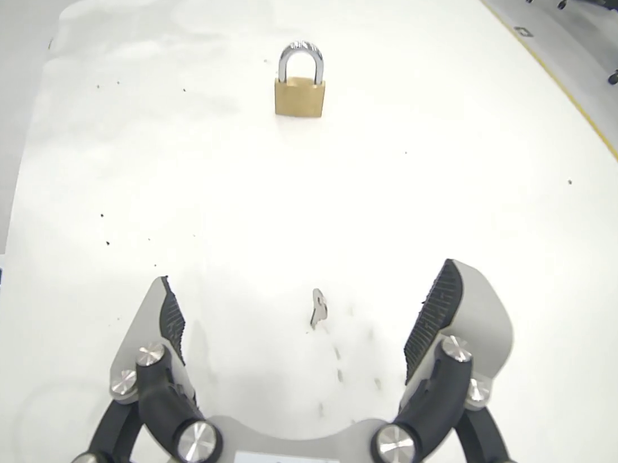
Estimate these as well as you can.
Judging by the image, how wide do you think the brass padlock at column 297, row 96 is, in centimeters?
My estimate is 3.8 centimeters.
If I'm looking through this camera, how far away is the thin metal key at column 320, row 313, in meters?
Looks like 0.187 meters.
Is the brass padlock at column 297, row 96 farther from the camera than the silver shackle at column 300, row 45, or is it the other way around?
The brass padlock lies farther out.
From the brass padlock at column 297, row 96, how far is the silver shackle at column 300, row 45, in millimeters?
Close to 41 millimeters.
